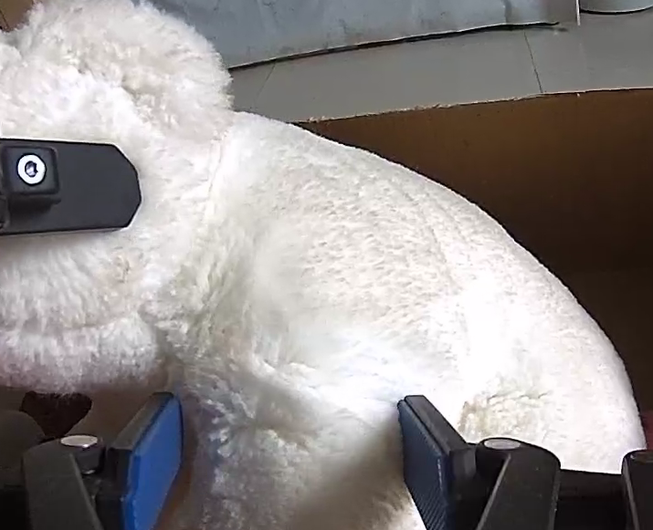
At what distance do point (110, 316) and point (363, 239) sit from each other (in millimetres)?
58

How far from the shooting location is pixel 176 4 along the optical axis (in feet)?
4.888

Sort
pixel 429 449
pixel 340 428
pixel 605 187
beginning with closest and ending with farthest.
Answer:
pixel 429 449 → pixel 340 428 → pixel 605 187

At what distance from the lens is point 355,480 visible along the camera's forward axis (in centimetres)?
12.5

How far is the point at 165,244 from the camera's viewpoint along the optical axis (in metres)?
0.148

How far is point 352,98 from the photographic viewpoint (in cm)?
132.0

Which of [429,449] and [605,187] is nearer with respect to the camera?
[429,449]

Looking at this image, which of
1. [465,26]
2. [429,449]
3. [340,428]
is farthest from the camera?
[465,26]

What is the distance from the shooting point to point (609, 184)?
29.0 cm

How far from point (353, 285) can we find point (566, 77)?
121.8cm

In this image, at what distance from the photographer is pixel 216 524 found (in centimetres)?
12.8

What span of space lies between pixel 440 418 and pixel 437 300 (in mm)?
29

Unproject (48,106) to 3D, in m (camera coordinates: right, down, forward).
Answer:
(-0.059, -0.034, 0.134)

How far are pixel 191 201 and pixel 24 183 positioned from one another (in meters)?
0.049

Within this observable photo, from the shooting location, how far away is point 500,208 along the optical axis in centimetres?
31.5

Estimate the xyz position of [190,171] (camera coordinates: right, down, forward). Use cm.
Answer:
(-3.1, -2.2, 15.3)

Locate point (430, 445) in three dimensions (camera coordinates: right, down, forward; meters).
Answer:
(0.017, 0.029, 0.107)

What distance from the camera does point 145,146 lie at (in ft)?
0.481

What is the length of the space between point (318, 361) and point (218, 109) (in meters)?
0.068

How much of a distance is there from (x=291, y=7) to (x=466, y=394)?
1.470 m

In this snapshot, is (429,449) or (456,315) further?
(456,315)

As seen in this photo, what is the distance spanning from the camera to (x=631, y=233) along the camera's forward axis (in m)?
0.312
